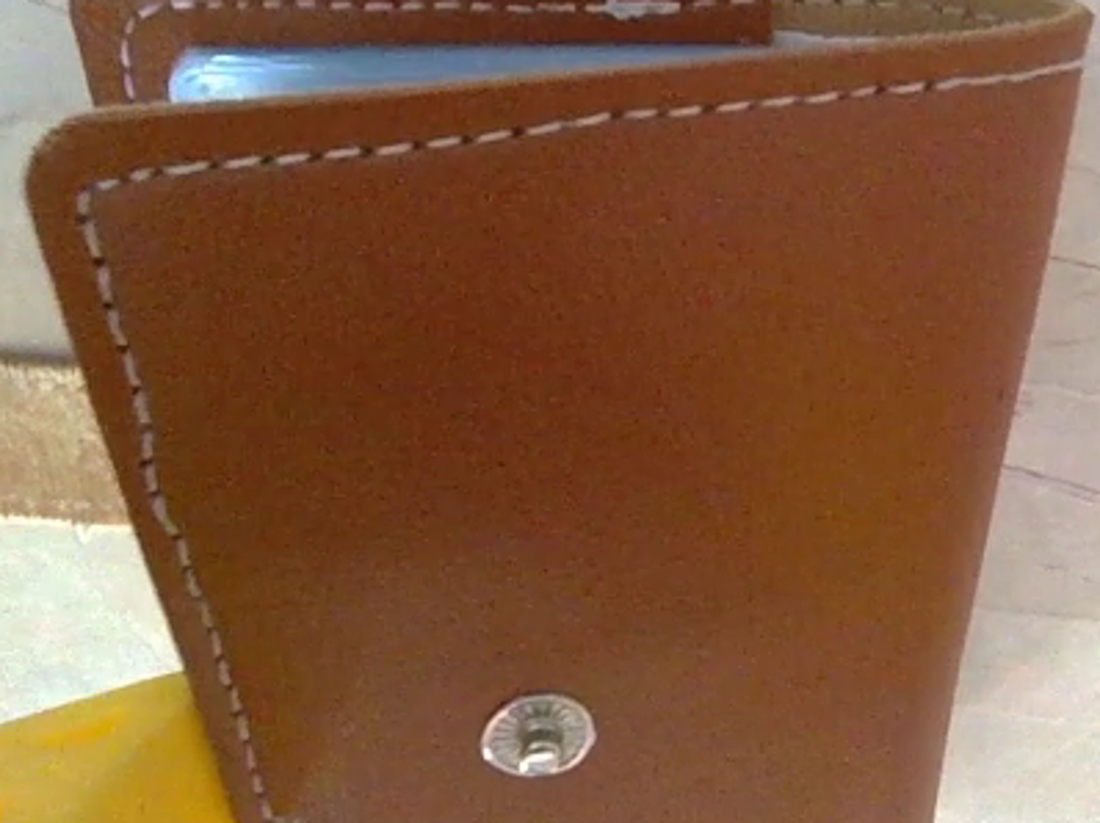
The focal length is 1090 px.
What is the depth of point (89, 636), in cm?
13.0
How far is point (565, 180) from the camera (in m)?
0.066
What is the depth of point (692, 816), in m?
0.095
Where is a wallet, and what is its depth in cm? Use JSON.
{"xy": [548, 327], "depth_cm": 7.0}
